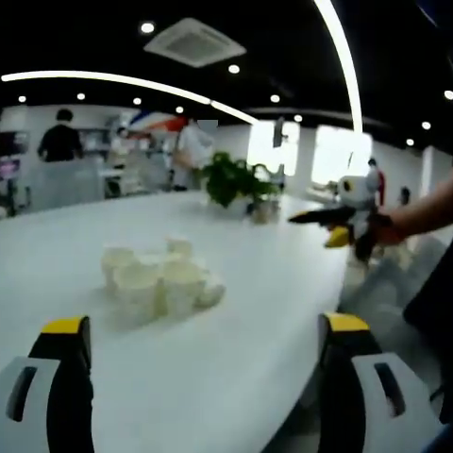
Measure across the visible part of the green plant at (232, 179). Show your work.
Real span ≈ 27.5 cm
Edges: (208, 194), (259, 164)
Apparent span = √((259 - 208)² + (194 - 164)²) = 59 px
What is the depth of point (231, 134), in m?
5.998
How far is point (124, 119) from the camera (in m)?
4.557
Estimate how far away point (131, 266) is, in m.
0.324
